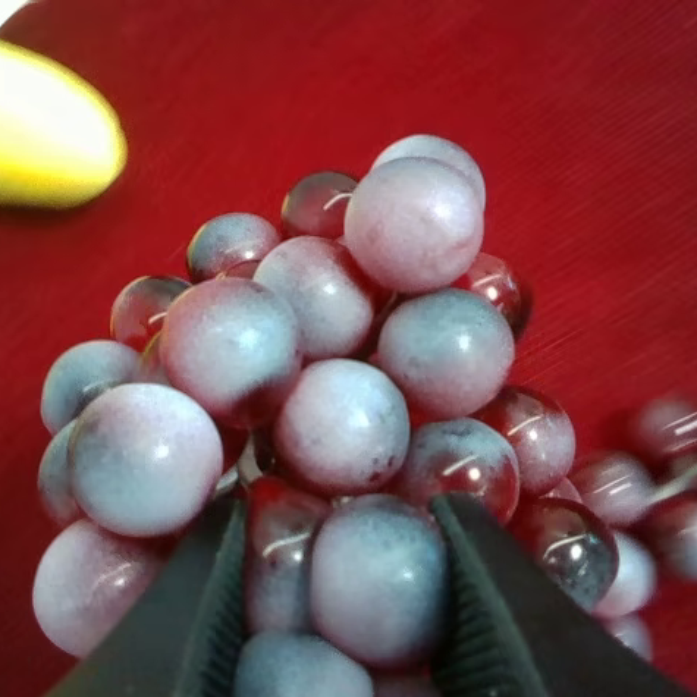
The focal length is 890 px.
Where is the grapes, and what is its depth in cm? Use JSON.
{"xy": [325, 426], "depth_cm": 10.7}
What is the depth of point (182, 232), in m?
0.261
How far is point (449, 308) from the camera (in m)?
0.115
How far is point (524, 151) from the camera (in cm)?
25.7
